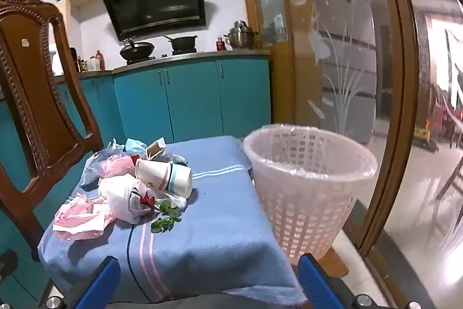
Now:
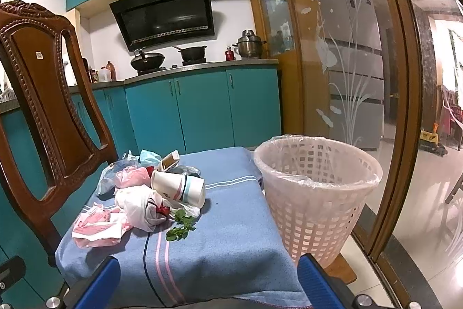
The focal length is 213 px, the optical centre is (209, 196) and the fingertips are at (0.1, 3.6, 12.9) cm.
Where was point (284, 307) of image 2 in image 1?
[276, 303]
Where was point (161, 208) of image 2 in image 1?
[146, 198]
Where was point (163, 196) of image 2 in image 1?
[147, 186]
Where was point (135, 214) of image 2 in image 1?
[118, 205]
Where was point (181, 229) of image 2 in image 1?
[167, 221]
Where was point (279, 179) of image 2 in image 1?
[270, 168]
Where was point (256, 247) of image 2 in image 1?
[246, 239]
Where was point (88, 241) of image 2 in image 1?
[69, 234]
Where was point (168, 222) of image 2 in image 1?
[153, 214]
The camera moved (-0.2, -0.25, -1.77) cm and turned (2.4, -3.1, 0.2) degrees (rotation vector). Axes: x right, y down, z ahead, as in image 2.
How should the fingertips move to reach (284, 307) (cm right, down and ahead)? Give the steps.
Match in image 1: (276, 303)
Lens distortion: too large to triangulate
Depth by eye ≈ 25.3 cm
Right of the camera ≈ 10.3 cm
Down from the camera ≈ 15.4 cm
From the fingertips = (right, down, depth) − fingertips = (10.3, 15.4, 25.3) − (0.1, 3.6, 12.9) = (10.2, 11.8, 12.4) cm
Between the fingers? no
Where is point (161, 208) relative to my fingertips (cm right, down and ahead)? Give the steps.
Match in image 1: (146, 198)
Lens distortion: small
Without the rotation = (146, 198) rotated by (-2.4, 3.1, -0.2) degrees = (158, 207)
Disparity in x = 158 − 161 = -3 px, too small to triangulate
Depth by eye ≈ 33.8 cm
Right of the camera ≈ -7.8 cm
Down from the camera ≈ 1.9 cm
From the fingertips = (right, down, depth) − fingertips = (-7.8, 1.9, 33.8) − (0.1, 3.6, 12.9) = (-7.9, -1.7, 20.9) cm
Between the fingers? no
